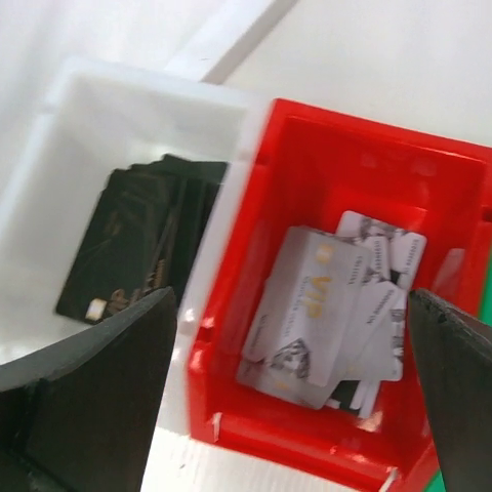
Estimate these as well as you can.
Input: Right or left: which direction should I push the white bin near (27,195) to widen its gap from the photo's centre line?
Output: left
Input: Sharing only one half of the picture, right or left, which half would mostly leave out the red bin near (437,174)?
Output: left
